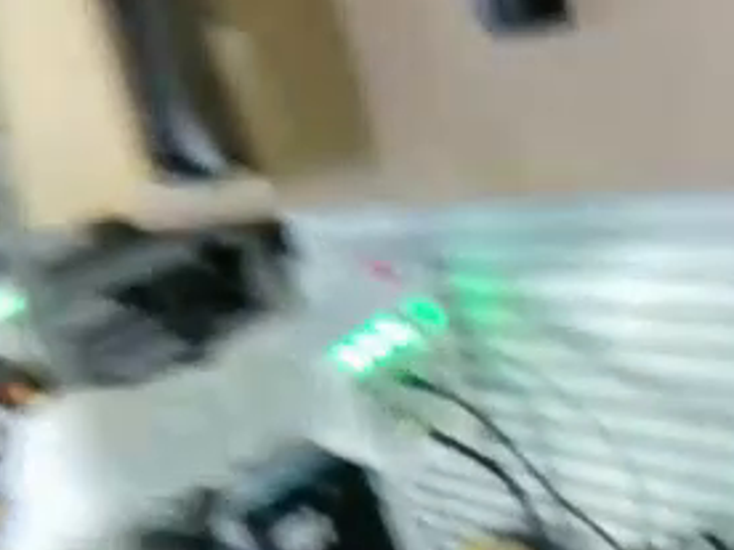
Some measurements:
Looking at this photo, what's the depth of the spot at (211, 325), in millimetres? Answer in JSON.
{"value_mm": 2628}
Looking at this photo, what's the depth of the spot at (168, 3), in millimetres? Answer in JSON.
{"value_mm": 618}
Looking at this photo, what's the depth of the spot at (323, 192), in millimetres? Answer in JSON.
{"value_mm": 704}
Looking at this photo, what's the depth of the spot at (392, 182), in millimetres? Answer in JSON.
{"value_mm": 634}
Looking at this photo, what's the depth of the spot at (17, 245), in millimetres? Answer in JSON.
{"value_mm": 2188}
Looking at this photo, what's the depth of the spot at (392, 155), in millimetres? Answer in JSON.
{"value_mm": 622}
